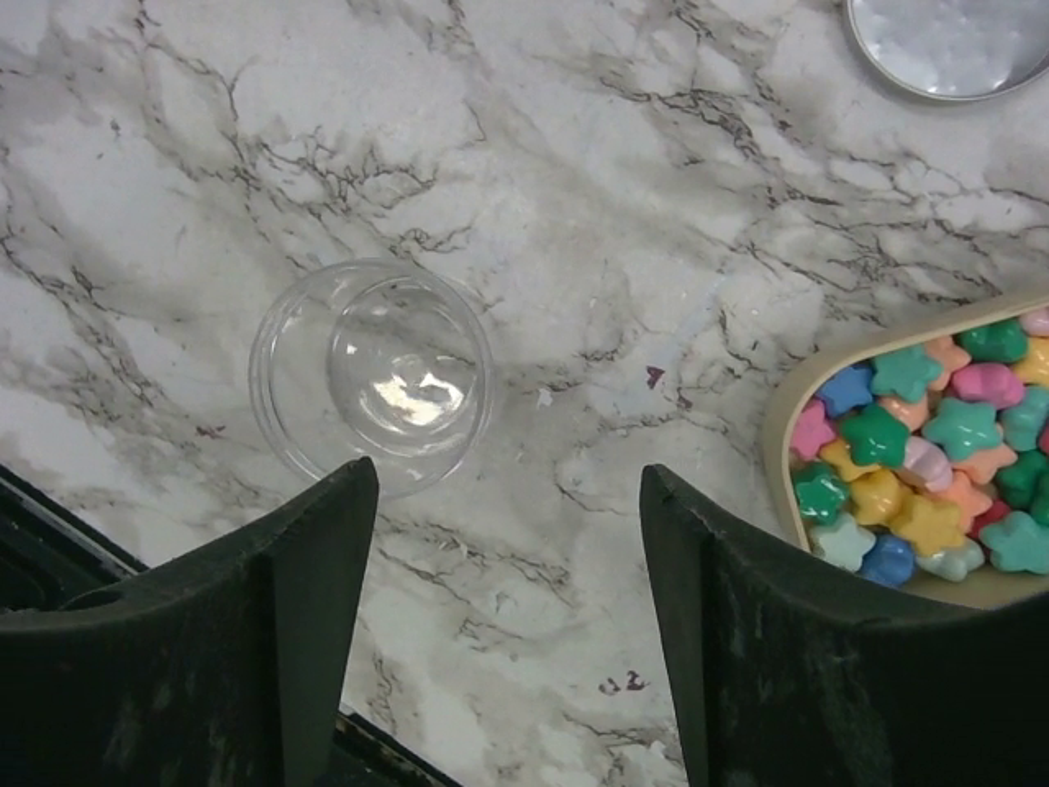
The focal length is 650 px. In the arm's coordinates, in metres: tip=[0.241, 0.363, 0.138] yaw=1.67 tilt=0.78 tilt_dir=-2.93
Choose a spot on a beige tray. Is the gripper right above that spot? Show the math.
Beige tray: pixel (985, 589)
Where the gripper would land: (551, 417)
Error right in the image ≈ 0.162 m
Error up in the image ≈ -0.062 m
Image right, in the arm's axes = (cos(yaw), sin(yaw)) = (cos(1.67), sin(1.67)) = (-0.099, 0.995)
Image up, in the arm's axes = (-sin(yaw), cos(yaw)) = (-0.995, -0.099)
Move = error right * image right + error up * image up = 0.162 * (-0.099, 0.995) + (-0.062) * (-0.995, -0.099) = (0.046, 0.167) m
Target = tip + move = (0.241, 0.363) + (0.046, 0.167) = (0.287, 0.530) m
Distance to move = sqrt(0.046^2 + 0.167^2) = 0.173 m
Lined up (within 0.02 m)? 0.173 >= 0.02, so no
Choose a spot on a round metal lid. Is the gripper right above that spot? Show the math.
Round metal lid: pixel (944, 50)
Where the gripper would land: (551, 417)
Error right in the image ≈ 0.149 m
Error up in the image ≈ 0.137 m
Image right, in the arm's axes = (cos(yaw), sin(yaw)) = (cos(1.67), sin(1.67)) = (-0.099, 0.995)
Image up, in the arm's axes = (-sin(yaw), cos(yaw)) = (-0.995, -0.099)
Move = error right * image right + error up * image up = 0.149 * (-0.099, 0.995) + 0.137 * (-0.995, -0.099) = (-0.151, 0.135) m
Target = tip + move = (0.241, 0.363) + (-0.151, 0.135) = (0.090, 0.498) m
Distance to move = sqrt((-0.151)^2 + 0.135^2) = 0.203 m
Lined up (within 0.02 m)? 0.203 >= 0.02, so no
